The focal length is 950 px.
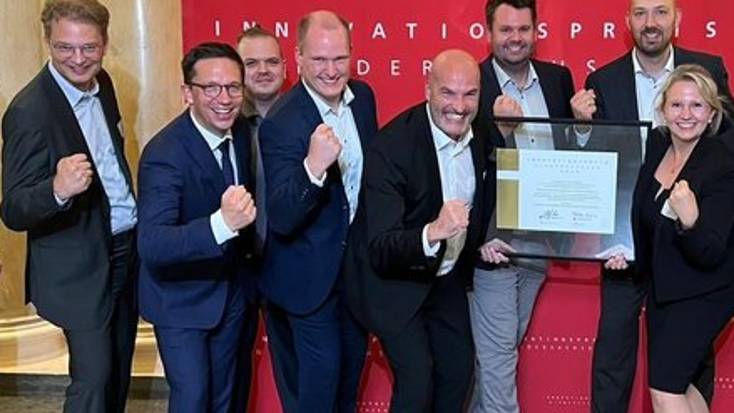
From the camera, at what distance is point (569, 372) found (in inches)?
186

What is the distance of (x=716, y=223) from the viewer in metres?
3.25

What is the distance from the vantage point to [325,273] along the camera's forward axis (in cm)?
361

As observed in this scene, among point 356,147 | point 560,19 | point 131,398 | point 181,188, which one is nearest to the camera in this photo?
point 181,188

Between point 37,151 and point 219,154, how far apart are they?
0.63 m

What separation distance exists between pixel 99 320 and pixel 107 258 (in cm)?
23

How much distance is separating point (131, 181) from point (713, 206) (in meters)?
2.20

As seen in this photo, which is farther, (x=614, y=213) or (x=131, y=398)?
(x=131, y=398)

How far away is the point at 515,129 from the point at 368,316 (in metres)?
0.98

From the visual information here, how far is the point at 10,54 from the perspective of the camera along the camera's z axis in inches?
232

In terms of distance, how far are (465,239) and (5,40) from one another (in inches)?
138

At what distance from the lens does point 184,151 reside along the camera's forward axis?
3.22 metres

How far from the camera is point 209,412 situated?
3505 mm

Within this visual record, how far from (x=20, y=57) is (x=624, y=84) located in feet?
12.0

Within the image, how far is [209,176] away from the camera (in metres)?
3.26

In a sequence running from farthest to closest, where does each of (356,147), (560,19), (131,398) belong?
(131,398), (560,19), (356,147)

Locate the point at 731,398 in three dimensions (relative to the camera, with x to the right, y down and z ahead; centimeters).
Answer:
(183, 97, 462)

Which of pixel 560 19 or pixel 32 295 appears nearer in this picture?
pixel 32 295

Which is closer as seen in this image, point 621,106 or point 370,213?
point 370,213

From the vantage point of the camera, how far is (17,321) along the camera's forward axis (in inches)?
237

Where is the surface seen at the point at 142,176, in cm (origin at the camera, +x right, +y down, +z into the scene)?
(-73, -10, 323)

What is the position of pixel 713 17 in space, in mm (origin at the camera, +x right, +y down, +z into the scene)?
(1666, -913, 4465)

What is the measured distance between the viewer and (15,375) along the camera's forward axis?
5716 millimetres
